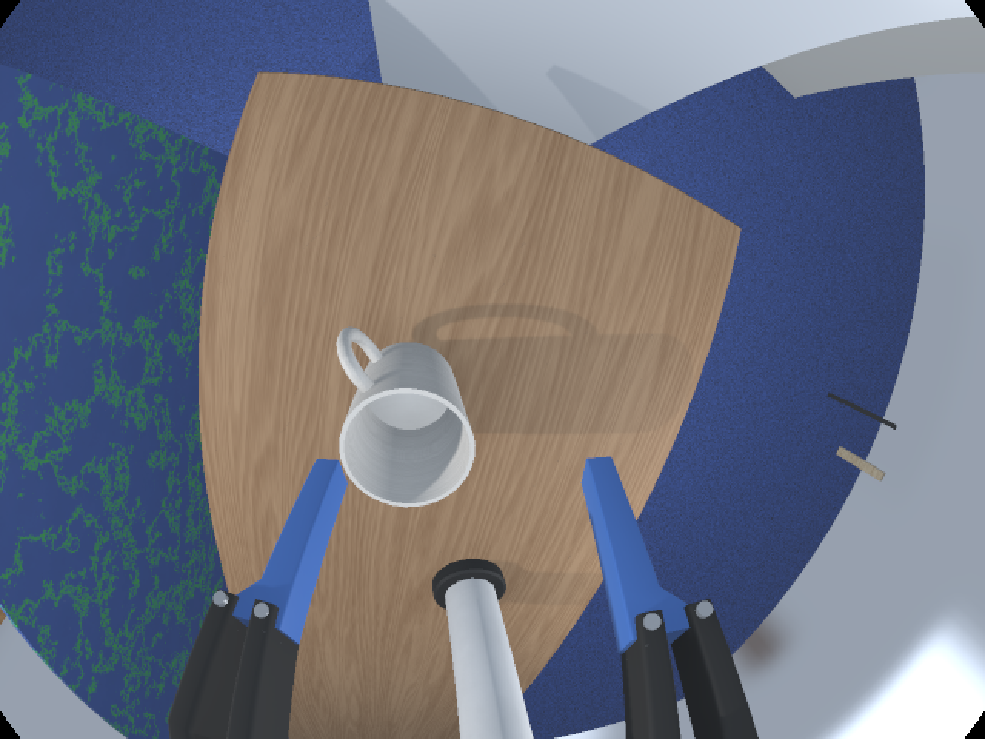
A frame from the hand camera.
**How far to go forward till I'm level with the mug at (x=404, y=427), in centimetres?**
16.6 cm

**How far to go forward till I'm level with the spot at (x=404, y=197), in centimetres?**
21.9 cm

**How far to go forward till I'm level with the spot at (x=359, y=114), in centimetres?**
23.1 cm

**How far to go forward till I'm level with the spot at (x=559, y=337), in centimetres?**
21.4 cm

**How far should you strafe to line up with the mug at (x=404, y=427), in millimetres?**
left 67 mm

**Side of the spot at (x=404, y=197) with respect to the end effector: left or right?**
left

